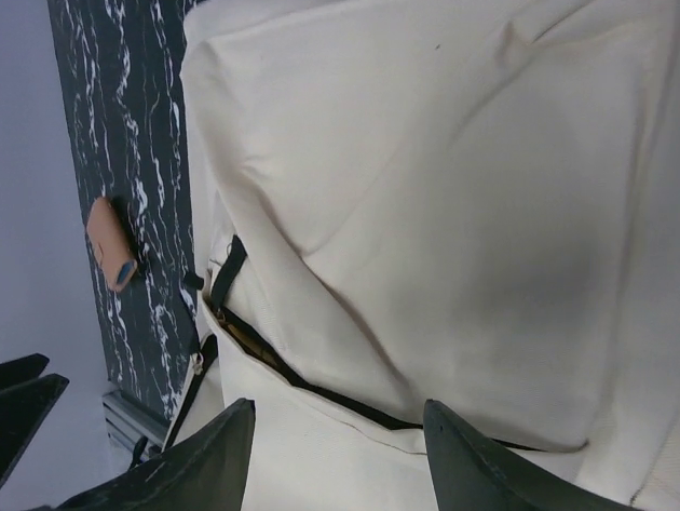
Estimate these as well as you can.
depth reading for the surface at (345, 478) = 0.251 metres
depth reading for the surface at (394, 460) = 0.227 metres
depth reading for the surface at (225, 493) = 0.106 metres
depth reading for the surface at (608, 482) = 0.172 metres
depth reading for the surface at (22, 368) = 0.281 metres
